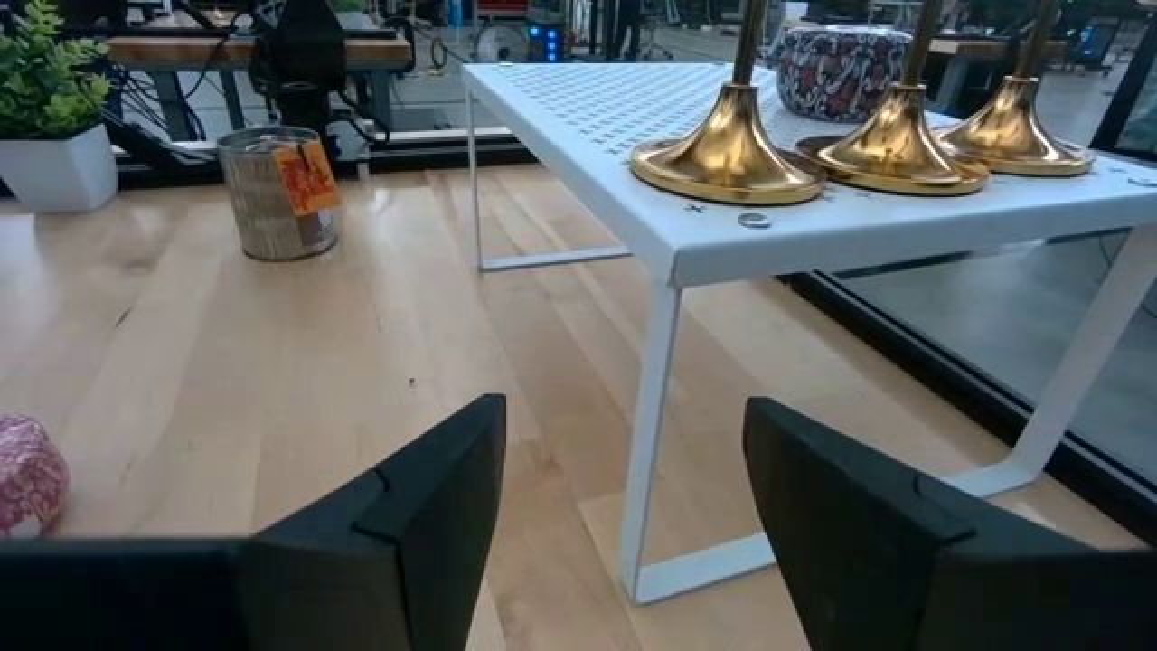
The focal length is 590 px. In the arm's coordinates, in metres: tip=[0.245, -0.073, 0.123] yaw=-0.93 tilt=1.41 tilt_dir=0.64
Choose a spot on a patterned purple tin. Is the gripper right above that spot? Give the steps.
Patterned purple tin: pixel (841, 64)
Going straight down, the gripper lands: below the image
Error right in the image ≈ 0.114 m
Error up in the image ≈ 0.216 m
Image right, in the arm's axes = (cos(yaw), sin(yaw)) = (cos(-0.93), sin(-0.93)) = (0.598, -0.802)
Image up, in the arm's axes = (-sin(yaw), cos(yaw)) = (0.802, 0.598)
Move = error right × image right + error up × image up = 0.114 × (0.598, -0.802) + 0.216 × (0.802, 0.598) = (0.241, 0.038) m
Target = tip + move = (0.245, -0.073) + (0.241, 0.038) = (0.486, -0.035) m
Distance to move = √(0.241² + 0.038²) = 0.244 m
Lined up (within 0.02 m)? 0.244 ≥ 0.02, so no
